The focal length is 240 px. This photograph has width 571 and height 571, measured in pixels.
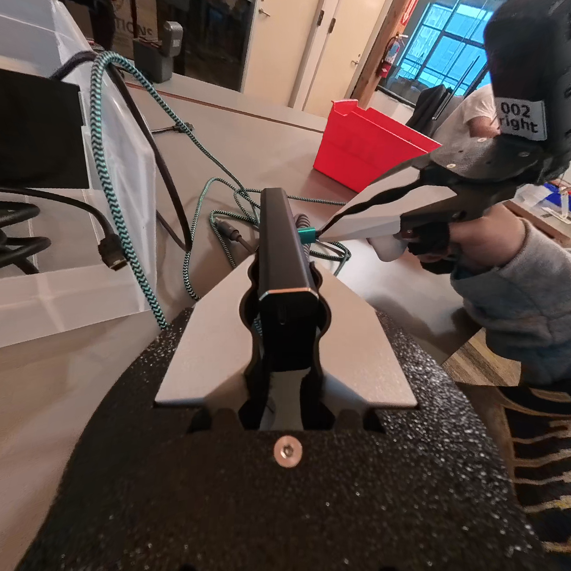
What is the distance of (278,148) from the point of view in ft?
1.493

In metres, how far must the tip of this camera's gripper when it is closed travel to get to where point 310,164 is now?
0.376

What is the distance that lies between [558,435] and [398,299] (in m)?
0.154

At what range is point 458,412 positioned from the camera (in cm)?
6.1

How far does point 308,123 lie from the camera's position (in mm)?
677

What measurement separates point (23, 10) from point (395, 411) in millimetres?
387

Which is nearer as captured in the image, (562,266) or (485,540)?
(485,540)

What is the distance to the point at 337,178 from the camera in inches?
17.18

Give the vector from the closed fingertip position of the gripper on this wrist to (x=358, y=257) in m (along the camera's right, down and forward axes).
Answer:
(0.089, -0.019, 0.142)

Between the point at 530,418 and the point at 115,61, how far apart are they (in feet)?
1.240

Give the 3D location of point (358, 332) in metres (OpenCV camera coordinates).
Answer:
(0.025, 0.016, 0.084)

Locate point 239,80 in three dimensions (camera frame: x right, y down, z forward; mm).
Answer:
(-668, -2976, 3482)

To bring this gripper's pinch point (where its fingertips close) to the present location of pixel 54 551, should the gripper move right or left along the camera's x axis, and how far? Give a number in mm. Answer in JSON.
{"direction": "left", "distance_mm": 39}

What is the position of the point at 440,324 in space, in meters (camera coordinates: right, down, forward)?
(0.170, 0.042, 0.262)

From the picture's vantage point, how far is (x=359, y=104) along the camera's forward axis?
10.503 ft

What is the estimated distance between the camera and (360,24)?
3729 mm

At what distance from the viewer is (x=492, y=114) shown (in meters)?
1.284

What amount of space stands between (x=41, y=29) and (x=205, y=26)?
4034 mm

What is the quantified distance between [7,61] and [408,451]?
40.2 centimetres

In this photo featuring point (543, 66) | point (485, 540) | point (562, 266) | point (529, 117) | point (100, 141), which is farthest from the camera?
point (562, 266)

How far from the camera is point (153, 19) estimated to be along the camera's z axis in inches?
105.87

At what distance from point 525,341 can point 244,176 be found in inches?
14.88

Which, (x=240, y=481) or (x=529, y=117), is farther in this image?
(x=529, y=117)

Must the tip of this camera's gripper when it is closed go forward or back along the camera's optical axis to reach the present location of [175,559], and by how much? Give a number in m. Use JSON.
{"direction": "back", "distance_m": 0.115}

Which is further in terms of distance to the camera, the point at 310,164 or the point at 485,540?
the point at 310,164

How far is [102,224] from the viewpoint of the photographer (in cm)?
14.9

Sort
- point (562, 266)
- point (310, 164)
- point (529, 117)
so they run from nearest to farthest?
point (529, 117) → point (562, 266) → point (310, 164)
